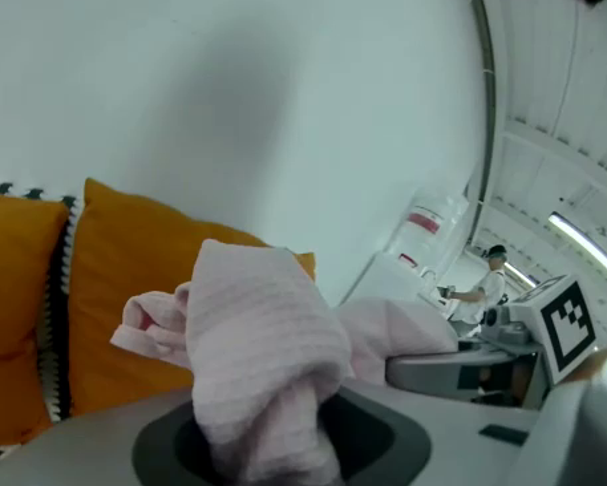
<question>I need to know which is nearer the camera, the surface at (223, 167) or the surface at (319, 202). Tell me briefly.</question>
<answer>I'd say the surface at (223, 167).</answer>
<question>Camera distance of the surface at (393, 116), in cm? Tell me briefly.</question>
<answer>I'd say 75.2 centimetres.</answer>
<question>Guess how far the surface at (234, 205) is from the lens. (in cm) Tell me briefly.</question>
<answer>49.6 centimetres from the camera.</answer>
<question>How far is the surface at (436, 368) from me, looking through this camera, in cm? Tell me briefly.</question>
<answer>About 11.9 centimetres from the camera.</answer>
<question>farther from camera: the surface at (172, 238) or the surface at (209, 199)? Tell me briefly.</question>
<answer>The surface at (209, 199) is the farther one.</answer>
